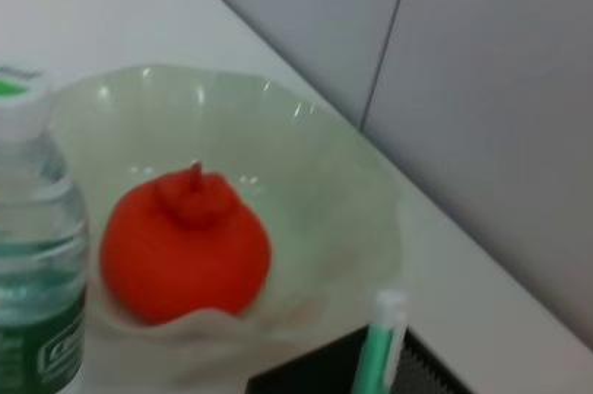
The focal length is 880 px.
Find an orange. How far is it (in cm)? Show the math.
Pixel: (184, 253)
Opposite edges: (104, 283), (260, 221)
Size in the image = √((260 - 104)² + (283 - 221)²) = 168 px
True size ≈ 8.5 cm
Depth = focal length · true size / size in the image = 880 · 8.5 / 168 = 44.5 cm
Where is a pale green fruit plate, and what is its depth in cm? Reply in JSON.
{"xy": [355, 200], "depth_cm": 51.1}
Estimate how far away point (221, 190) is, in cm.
43.9
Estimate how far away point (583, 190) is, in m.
0.488
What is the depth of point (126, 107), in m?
0.523
